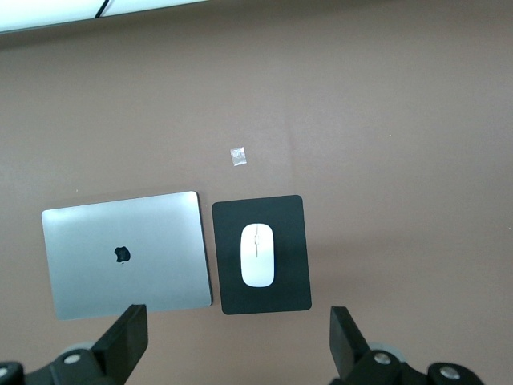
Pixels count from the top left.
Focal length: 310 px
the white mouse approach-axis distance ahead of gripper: 36.9 cm
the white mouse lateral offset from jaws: right 0.7 cm
